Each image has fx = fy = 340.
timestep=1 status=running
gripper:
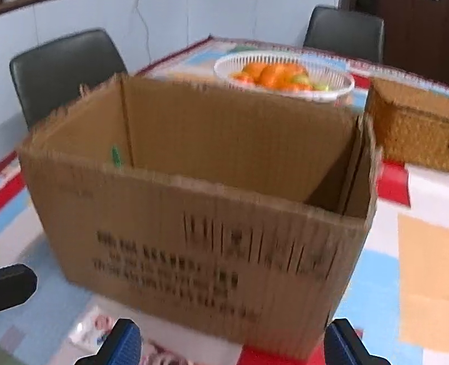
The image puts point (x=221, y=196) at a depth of 16 cm.
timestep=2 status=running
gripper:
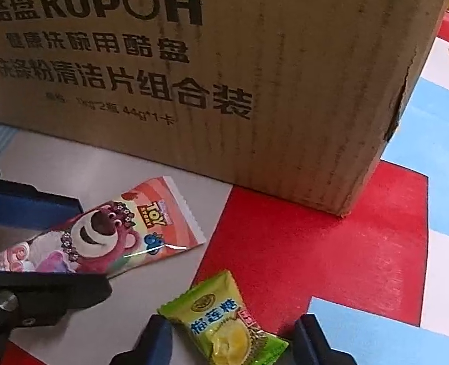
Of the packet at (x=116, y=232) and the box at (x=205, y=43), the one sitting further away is the packet.
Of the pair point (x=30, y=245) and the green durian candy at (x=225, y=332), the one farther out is point (x=30, y=245).
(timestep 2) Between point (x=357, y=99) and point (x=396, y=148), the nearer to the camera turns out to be point (x=357, y=99).
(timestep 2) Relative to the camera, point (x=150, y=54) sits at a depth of 11 cm.
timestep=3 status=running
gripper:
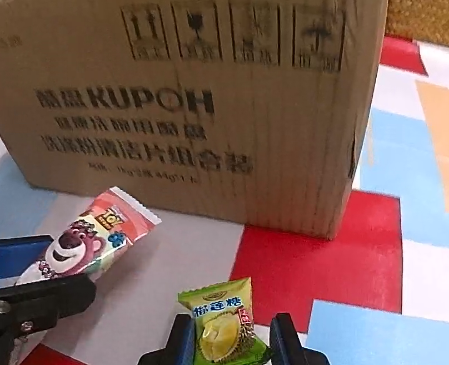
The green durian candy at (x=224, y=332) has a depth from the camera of 11 cm.
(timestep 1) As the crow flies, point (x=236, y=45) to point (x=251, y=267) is 103 cm.
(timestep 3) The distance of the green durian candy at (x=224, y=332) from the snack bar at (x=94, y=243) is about 7 cm.
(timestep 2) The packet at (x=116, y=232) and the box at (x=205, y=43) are 8 cm apart.
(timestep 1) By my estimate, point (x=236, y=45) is 108 cm from the camera.
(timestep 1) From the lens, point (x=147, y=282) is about 23 cm away.
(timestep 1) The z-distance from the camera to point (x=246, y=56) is 68 cm.
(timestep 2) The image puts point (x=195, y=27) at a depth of 9 cm.
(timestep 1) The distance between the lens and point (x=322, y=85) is 63 cm.
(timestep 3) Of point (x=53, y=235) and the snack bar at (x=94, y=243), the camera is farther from point (x=53, y=235).
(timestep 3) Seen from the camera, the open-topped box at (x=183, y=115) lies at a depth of 15 cm.
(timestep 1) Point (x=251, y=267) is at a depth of 18 cm.
